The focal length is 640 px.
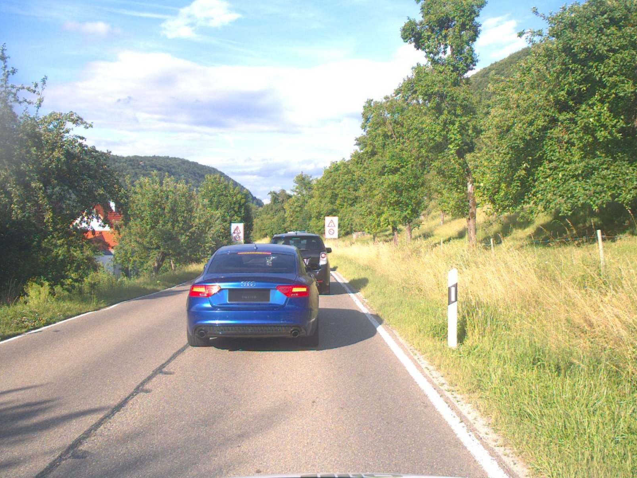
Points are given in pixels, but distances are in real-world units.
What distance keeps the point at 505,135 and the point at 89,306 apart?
11.5 metres

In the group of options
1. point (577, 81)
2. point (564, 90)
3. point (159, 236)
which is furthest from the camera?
point (159, 236)

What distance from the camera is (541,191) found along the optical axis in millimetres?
17981

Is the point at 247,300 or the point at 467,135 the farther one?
the point at 467,135

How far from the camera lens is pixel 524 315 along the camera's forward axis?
9533 mm

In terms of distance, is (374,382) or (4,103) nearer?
(374,382)

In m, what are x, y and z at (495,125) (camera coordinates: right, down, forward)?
(5.11, -3.13, 18.52)

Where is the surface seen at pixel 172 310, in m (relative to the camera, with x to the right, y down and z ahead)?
(-3.10, 1.46, 13.65)

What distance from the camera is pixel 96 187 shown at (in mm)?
23225

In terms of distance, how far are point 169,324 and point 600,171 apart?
1166 centimetres

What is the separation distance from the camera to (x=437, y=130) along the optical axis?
2188 centimetres

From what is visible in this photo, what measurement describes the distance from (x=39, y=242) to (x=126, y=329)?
10.2 meters

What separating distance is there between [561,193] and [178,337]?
37.4 ft

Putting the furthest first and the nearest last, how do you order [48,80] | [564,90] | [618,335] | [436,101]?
[436,101], [48,80], [564,90], [618,335]

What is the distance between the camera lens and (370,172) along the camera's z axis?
36989 mm

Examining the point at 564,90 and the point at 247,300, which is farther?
the point at 564,90

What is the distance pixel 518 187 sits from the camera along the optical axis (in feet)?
58.5

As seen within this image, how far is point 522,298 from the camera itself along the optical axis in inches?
389

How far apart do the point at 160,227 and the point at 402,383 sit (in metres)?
34.6

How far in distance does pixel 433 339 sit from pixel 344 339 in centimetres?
135

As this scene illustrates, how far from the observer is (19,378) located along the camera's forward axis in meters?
7.02

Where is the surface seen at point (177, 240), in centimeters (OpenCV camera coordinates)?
(-888, 10, 4058)

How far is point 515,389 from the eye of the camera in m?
5.93
